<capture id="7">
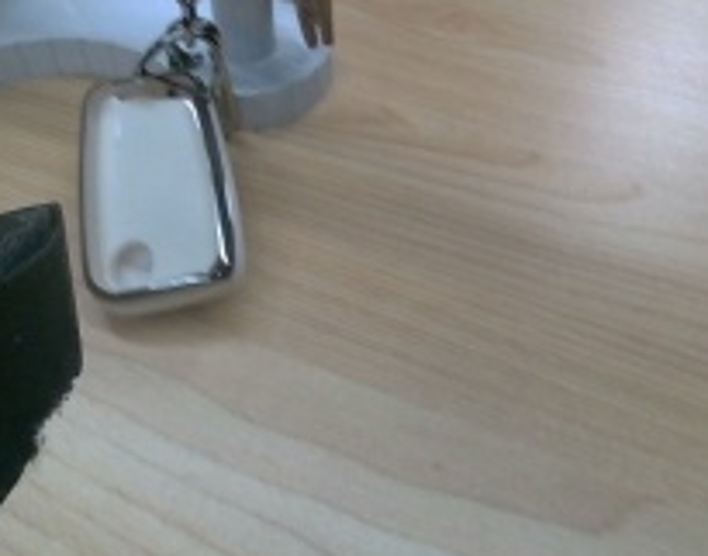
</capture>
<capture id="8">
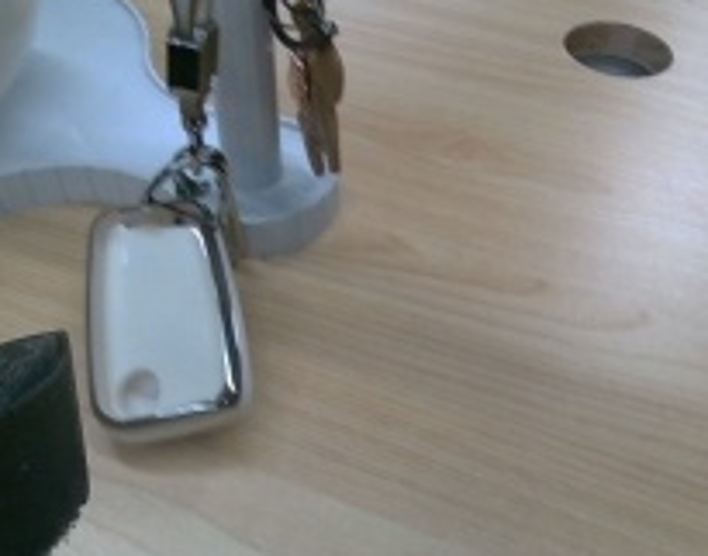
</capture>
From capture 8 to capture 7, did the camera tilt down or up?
Down.
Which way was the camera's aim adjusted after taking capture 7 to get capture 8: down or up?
Up.
